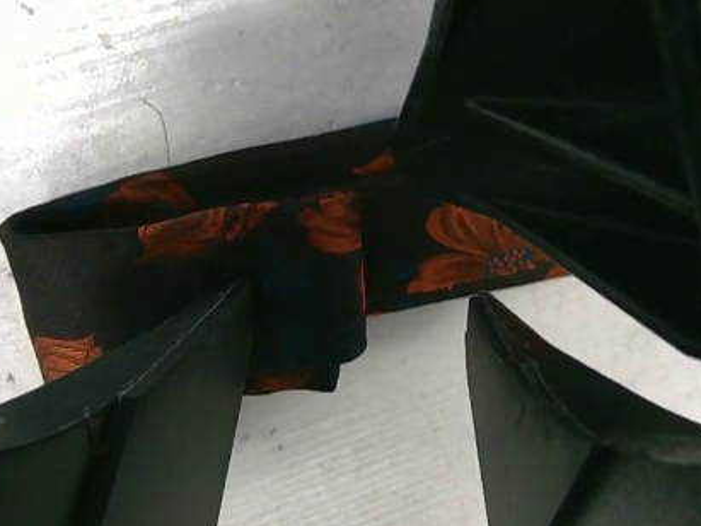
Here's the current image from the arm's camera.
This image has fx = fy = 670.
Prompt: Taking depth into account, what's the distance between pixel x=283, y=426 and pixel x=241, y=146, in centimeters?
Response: 7.8 cm.

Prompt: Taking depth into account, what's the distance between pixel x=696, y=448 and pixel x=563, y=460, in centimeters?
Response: 1.3 cm.

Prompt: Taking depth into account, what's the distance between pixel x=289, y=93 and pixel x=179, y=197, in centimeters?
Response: 3.6 cm.

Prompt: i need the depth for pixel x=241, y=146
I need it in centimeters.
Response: 16.3 cm.

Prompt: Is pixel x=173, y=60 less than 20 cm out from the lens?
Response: Yes.

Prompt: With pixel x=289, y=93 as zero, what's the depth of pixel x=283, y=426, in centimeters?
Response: 2.7 cm.

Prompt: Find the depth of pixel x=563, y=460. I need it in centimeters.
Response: 7.0 cm.

